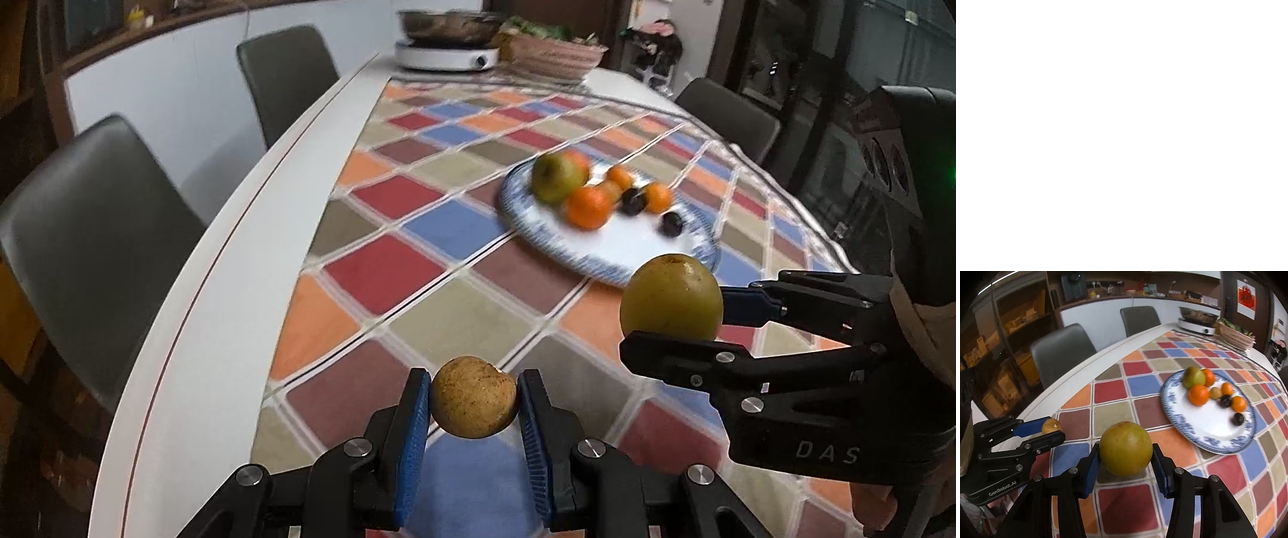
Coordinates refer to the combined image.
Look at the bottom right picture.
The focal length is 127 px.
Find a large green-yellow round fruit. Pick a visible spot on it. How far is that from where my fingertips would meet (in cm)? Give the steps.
Where the fingertips would meet: pixel (1126, 447), depth ~ 12.9 cm
Large green-yellow round fruit: pixel (1126, 448), depth ~ 8.7 cm
Ahead = object depth - fingertip depth = 8.7 - 12.9 = -4.2 cm
Right of the fingertips ~ -0.1 cm
Down from the fingertips ~ -1.1 cm
Distance = sqrt(ahead**2 + right**2 + down**2) = sqrt((-4.2)**2 + (-0.1)**2 + (-1.1)**2) = 4.3 cm
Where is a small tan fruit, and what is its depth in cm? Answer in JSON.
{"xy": [1052, 425], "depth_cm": 12.0}
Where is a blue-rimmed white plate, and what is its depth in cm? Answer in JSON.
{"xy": [1212, 427], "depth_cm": 17.6}
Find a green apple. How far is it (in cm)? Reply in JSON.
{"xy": [1193, 377], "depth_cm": 21.0}
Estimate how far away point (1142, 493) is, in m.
0.134
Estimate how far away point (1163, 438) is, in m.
0.181
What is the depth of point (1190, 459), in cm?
15.3
